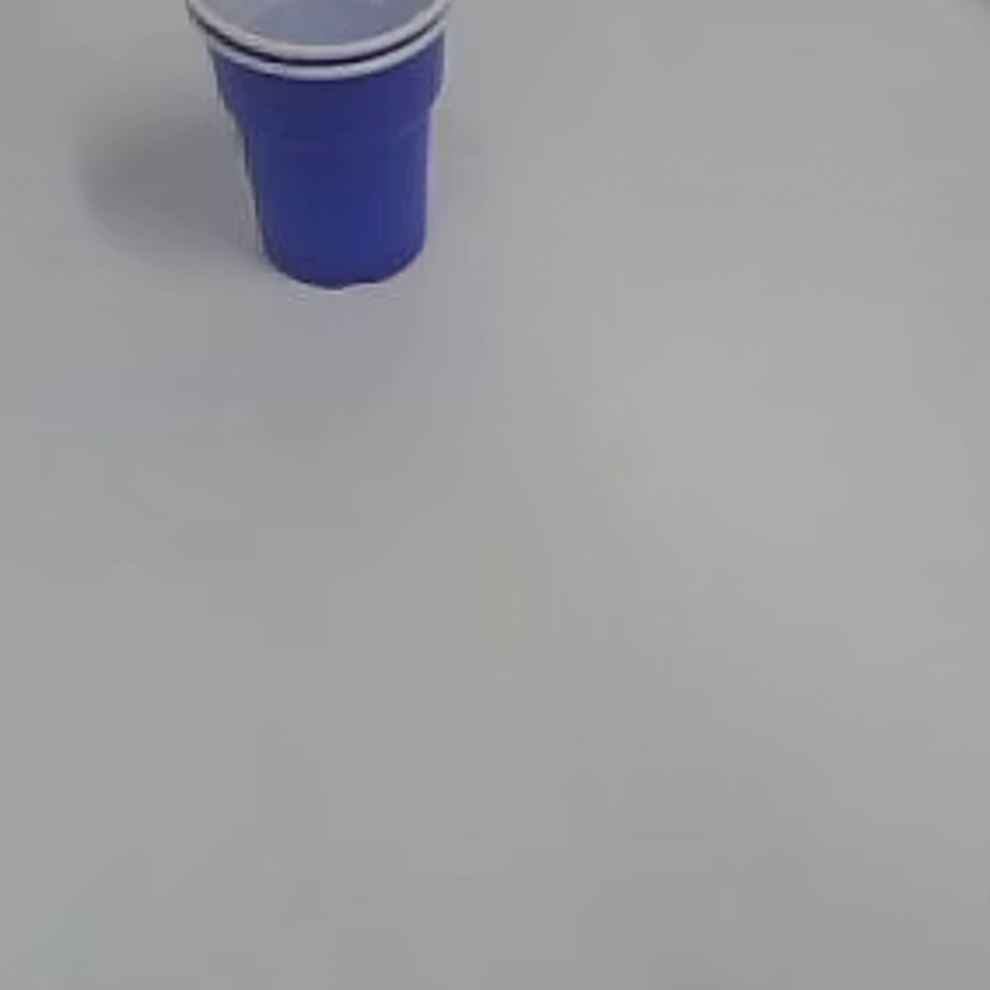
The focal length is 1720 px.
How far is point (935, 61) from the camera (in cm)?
57.2
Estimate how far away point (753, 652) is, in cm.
43.4
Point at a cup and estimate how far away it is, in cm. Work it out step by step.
Pixel: (316, 8)
Edge pixels: (225, 99), (435, 99)
Apparent size = 435 - 225 = 210 px
Actual size: about 5.6 cm
Distance from the camera = focal length * actual size / apparent size = 1720 * 5.6 / 210 = 45.9 cm
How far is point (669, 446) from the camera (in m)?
0.474
